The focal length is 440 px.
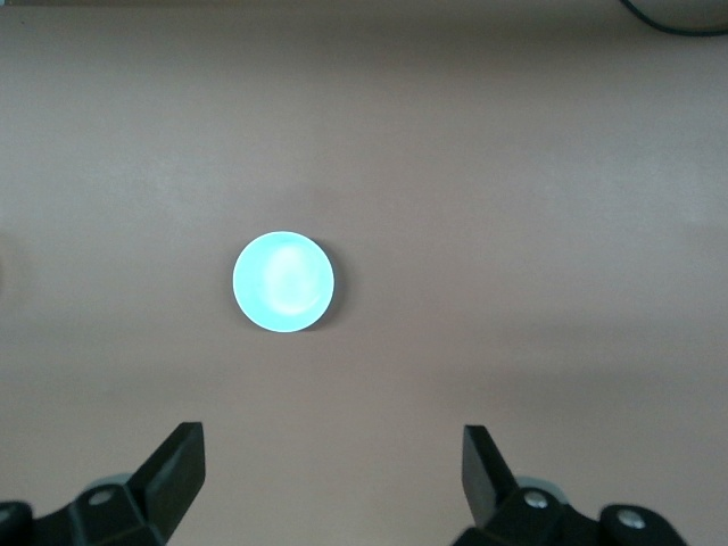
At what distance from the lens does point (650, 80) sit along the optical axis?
532 millimetres

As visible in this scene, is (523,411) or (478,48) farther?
(523,411)

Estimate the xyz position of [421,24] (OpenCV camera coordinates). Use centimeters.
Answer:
(6.7, -30.6, 53.4)

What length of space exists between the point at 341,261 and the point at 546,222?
0.26m

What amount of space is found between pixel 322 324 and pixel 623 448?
1.396ft

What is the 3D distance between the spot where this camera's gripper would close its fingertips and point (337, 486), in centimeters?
47.8

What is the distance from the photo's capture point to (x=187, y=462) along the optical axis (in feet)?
0.44

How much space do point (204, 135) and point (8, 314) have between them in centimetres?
35.4

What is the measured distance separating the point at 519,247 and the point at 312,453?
1.247 feet

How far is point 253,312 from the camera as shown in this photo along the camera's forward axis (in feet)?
1.76

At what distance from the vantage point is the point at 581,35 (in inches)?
20.85

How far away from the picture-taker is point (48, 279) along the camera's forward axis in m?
0.57

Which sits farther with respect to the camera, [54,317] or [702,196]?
[54,317]

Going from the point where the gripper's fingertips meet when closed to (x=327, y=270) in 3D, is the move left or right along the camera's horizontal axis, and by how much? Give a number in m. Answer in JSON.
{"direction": "left", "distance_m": 0.037}

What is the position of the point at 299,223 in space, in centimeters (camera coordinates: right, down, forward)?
(-8.5, -6.5, 55.8)

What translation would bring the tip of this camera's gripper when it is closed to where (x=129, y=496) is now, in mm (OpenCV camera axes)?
(-49, -4, -54)

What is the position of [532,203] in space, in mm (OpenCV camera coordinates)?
(207, -90, 548)

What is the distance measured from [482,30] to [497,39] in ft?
0.07

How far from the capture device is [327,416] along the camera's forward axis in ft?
1.90

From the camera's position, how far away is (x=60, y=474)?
59.5 cm

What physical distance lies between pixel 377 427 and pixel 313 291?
19.8 centimetres

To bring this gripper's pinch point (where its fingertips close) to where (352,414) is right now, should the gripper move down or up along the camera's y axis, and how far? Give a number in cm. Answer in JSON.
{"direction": "down", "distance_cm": 12.4}

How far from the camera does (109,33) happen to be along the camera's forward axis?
1.786 feet

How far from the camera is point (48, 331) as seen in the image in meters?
0.58
